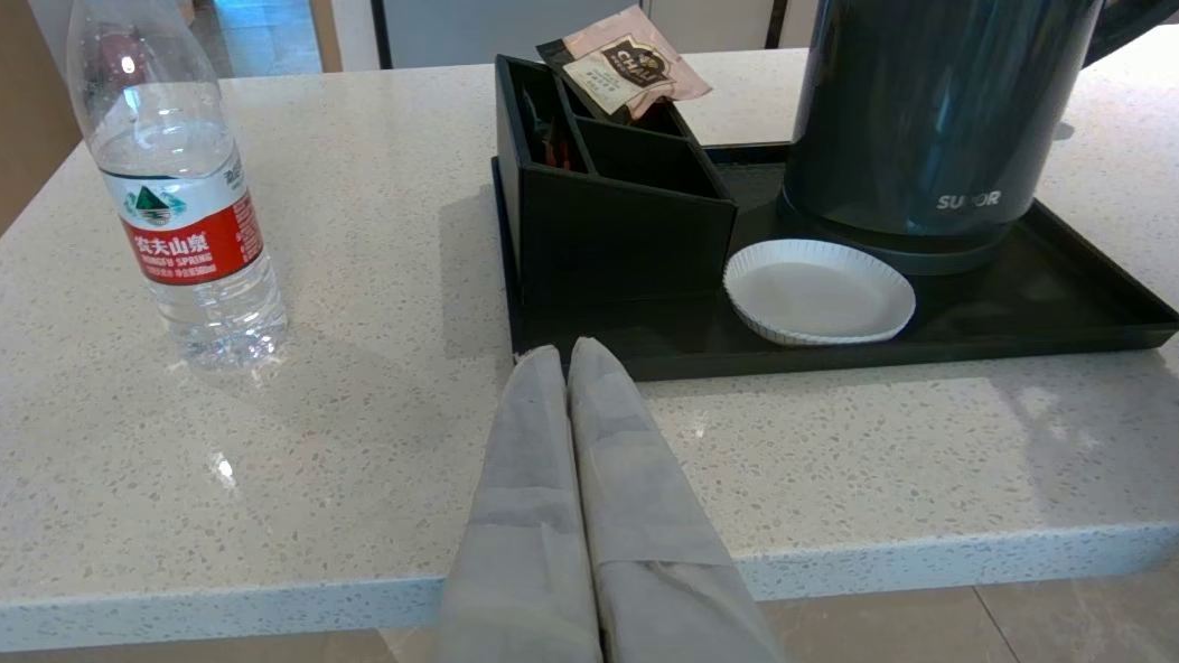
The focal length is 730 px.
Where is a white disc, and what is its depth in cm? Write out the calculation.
Position in the image: (821, 290)
Edge pixels: (726, 292), (914, 292)
Apparent size = 914 - 726 = 188 px
Real size ≈ 10.2 cm
Depth = focal length · real size / apparent size = 730 · 10.2 / 188 = 39.6 cm
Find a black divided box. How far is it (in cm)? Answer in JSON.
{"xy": [616, 189], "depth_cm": 38.1}
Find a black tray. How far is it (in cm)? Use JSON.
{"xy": [1103, 296], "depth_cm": 42.8}
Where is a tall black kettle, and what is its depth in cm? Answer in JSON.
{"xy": [911, 113], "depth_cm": 39.5}
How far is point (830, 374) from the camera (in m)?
0.390
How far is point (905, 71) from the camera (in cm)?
38.6
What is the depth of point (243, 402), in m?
0.390
